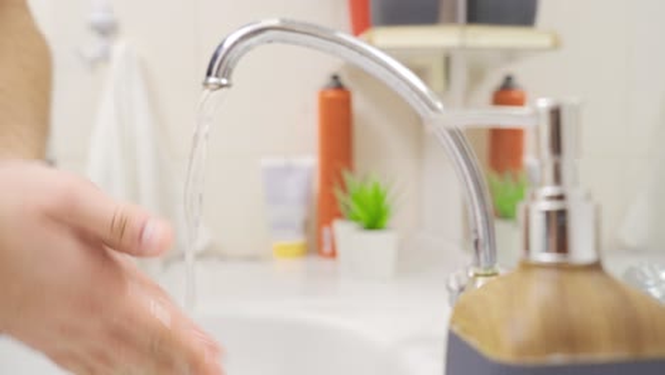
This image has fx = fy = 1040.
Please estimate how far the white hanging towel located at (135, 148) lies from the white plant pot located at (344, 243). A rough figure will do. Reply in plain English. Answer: The straight-line distance between the white hanging towel located at (135, 148) and the white plant pot located at (344, 243) is 0.3 m.
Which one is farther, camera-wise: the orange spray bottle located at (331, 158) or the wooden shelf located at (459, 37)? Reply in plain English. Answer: Ranking the orange spray bottle located at (331, 158) and the wooden shelf located at (459, 37) by depth, the farther comes out as the orange spray bottle.
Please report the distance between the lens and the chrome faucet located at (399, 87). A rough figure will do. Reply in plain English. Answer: The chrome faucet located at (399, 87) appears at a camera distance of 0.8 m.
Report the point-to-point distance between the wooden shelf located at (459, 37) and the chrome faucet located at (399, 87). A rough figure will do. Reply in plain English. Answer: The Euclidean distance from the wooden shelf located at (459, 37) to the chrome faucet located at (399, 87) measures 0.3 m.
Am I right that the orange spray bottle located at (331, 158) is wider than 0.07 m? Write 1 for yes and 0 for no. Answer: 0
